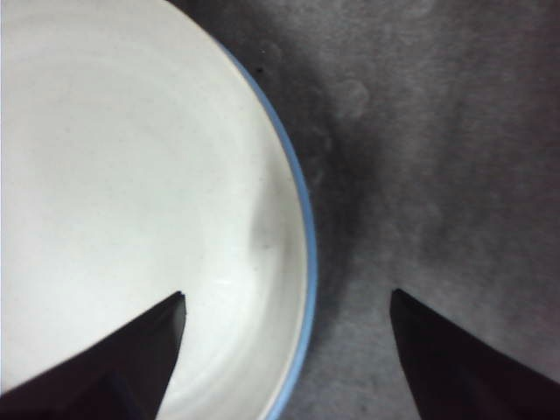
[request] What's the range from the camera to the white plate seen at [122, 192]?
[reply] approx. 172 millimetres
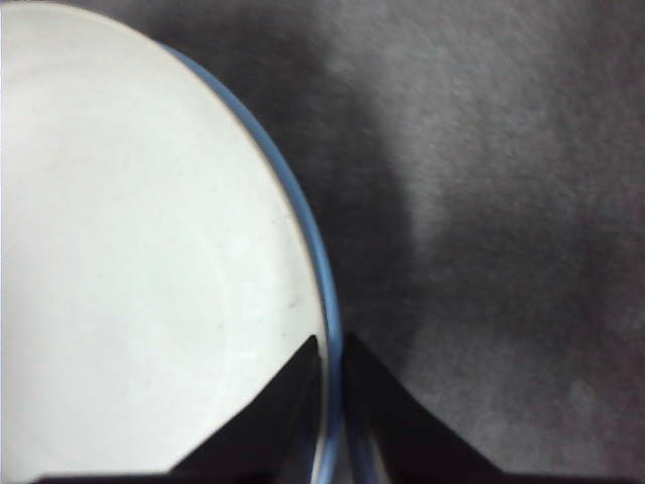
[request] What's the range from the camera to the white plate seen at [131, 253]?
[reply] approx. 161 millimetres
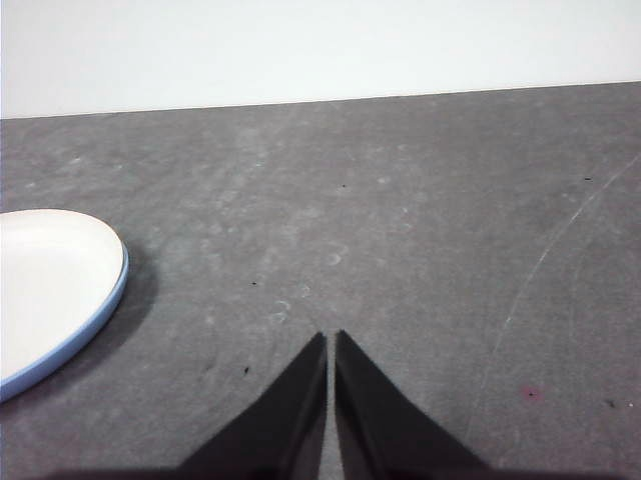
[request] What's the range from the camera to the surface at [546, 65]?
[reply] approx. 631 millimetres
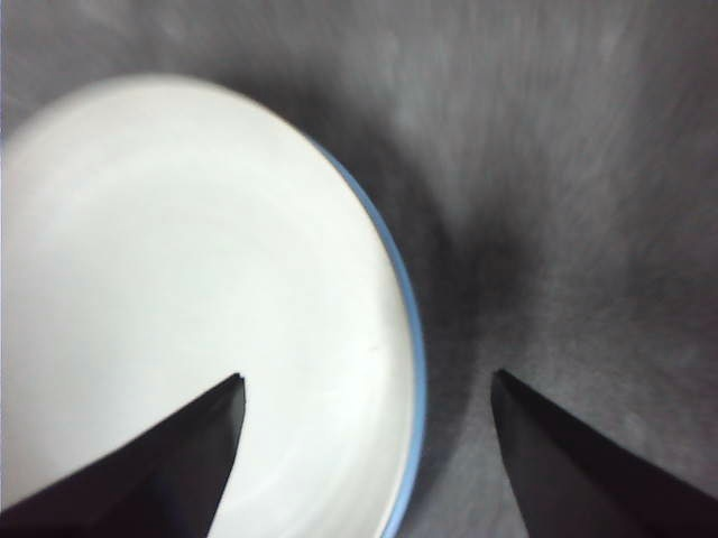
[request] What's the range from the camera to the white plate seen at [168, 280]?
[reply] approx. 210 millimetres
